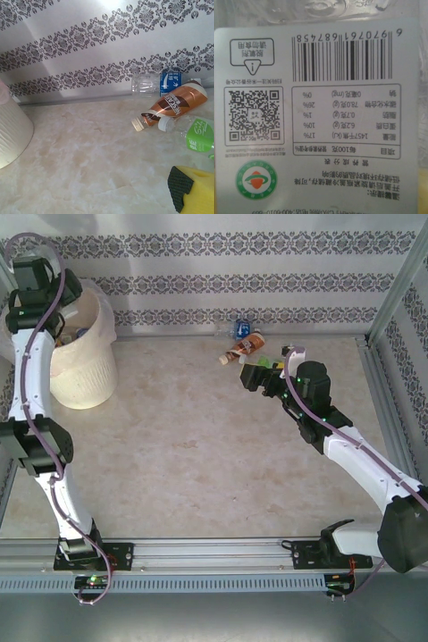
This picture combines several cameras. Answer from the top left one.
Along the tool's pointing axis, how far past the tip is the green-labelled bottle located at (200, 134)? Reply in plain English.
That'd be 0.179 meters.
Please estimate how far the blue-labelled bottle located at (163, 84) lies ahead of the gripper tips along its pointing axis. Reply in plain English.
I'd say 0.340 meters.
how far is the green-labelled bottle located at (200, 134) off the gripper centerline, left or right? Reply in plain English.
It comes to 0.201 meters right.
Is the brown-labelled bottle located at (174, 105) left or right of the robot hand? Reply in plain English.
Hmm, right.
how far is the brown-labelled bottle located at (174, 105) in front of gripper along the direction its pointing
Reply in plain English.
0.270 meters ahead.
